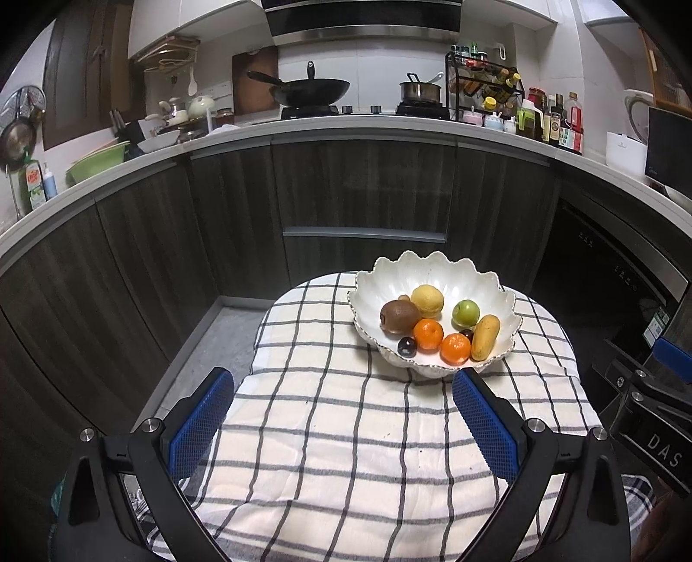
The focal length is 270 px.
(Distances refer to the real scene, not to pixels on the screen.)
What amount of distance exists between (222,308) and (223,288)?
0.142 metres

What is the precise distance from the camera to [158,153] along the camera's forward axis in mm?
651

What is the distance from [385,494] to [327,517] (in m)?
0.069

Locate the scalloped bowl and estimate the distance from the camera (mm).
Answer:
[433, 268], 514 mm

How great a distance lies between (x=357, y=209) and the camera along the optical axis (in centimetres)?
86.8

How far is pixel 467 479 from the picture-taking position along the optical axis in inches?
8.98

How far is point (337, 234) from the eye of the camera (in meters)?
0.929

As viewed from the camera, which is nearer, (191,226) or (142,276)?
(142,276)

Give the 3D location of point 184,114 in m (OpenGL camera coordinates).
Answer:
(-0.887, 1.005, -1.046)

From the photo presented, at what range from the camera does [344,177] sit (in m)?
0.805

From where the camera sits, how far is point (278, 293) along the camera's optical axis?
113.8 centimetres

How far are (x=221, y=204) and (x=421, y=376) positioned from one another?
0.926 m

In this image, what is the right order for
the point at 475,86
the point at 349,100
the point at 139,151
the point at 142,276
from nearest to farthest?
the point at 142,276, the point at 139,151, the point at 475,86, the point at 349,100

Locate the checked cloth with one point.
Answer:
(346, 432)

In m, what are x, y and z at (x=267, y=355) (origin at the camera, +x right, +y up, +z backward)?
(-0.119, -0.099, -0.404)

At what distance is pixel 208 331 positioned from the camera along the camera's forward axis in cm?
112.8

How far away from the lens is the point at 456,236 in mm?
860

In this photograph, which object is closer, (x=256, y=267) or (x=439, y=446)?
(x=439, y=446)

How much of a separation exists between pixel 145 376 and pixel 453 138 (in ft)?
4.221
